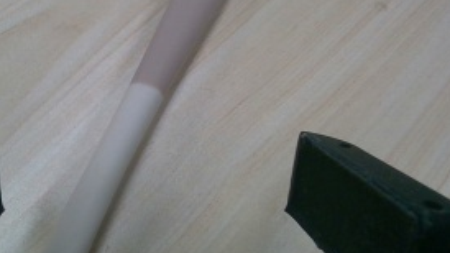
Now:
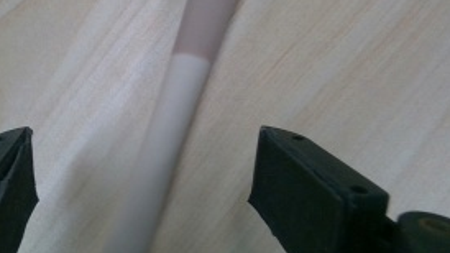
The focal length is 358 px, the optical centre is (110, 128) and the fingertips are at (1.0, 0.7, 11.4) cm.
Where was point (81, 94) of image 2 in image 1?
[49, 116]
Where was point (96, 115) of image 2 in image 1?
[60, 137]
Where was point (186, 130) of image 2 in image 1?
[136, 153]
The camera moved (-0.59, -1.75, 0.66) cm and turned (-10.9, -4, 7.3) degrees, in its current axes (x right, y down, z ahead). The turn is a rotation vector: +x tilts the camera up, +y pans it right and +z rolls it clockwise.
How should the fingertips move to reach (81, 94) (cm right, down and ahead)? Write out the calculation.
Match in image 1: (49, 116)
Lens distortion: small
Corrected for the turn = (49, 116) rotated by (10.9, 4, -7.3) degrees = (68, 54)
Disparity in y = 54 - 94 = -40 px
Pixels from centre = 54 - 128 = -74 px
Depth = (focal length * move down - pixels from centre * move ahead) / disparity = (358 * (-1.75) - (-74) * 0.66) / (-40) = (-626.5 - (-48.84)) / (-40) = -577.66 / (-40) = 14.4 cm
Right of the camera = (x - centre x) * depth / focal length = (81 - 110) * 14.4 / 358 = -1.2 cm
Down from the camera = (y - centre y) * depth / focal length = (94 - 128) * 14.4 / 358 = -1.4 cm
From the fingertips = (right, down, depth) - fingertips = (-1.2, -1.4, 14.4) - (1.0, 0.7, 11.4) = (-2.2, -2.1, 3.0) cm
Between the fingers? no
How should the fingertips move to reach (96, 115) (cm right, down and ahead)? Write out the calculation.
Match in image 1: (60, 137)
Lens distortion: small
Corrected for the turn = (60, 137) rotated by (10.9, 4, -7.3) degrees = (82, 73)
Disparity in y = 73 - 115 = -42 px
Pixels from centre = 73 - 128 = -55 px
Depth = (focal length * move down - pixels from centre * move ahead) / disparity = (358 * (-1.75) - (-55) * 0.66) / (-42) = (-626.5 - (-36.3)) / (-42) = -590.2 / (-42) = 14.1 cm
Right of the camera = (x - centre x) * depth / focal length = (96 - 110) * 14.1 / 358 = -0.6 cm
Down from the camera = (y - centre y) * depth / focal length = (115 - 128) * 14.1 / 358 = -0.5 cm
From the fingertips = (right, down, depth) - fingertips = (-0.6, -0.5, 14.1) - (1.0, 0.7, 11.4) = (-1.6, -1.2, 2.7) cm
Between the fingers? no
